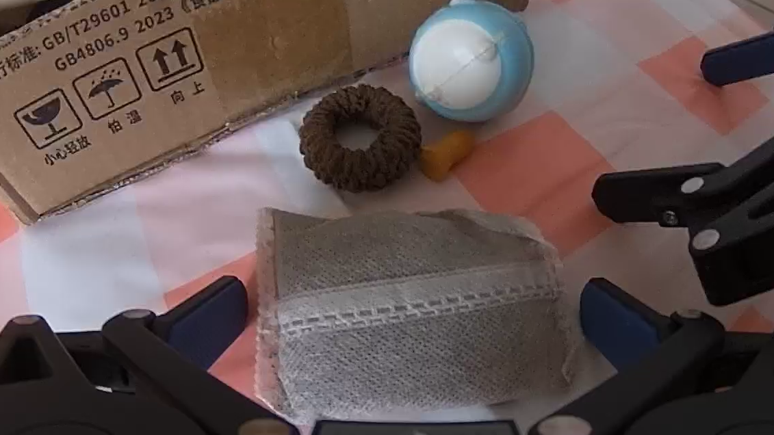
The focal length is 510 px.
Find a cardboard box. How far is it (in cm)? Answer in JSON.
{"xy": [64, 107], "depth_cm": 13.7}
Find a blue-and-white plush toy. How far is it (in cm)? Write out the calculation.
Location: (471, 55)
Edges: (412, 41), (530, 80)
Apparent size = sqrt((530 - 412)**2 + (80 - 41)**2) = 124 px
Physical size ~ 4.3 cm
Distance = focal length * physical size / apparent size = 510 * 4.3 / 124 = 17.7 cm
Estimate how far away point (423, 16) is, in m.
0.201
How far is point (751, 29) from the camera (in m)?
0.246
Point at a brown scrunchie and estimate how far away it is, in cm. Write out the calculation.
Location: (338, 166)
Edges: (306, 165), (412, 112)
Apparent size = sqrt((412 - 306)**2 + (165 - 112)**2) = 119 px
Physical size ~ 4.1 cm
Distance = focal length * physical size / apparent size = 510 * 4.1 / 119 = 17.6 cm
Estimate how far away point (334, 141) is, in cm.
17.0
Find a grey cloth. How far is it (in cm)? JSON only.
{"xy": [387, 311], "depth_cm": 12.9}
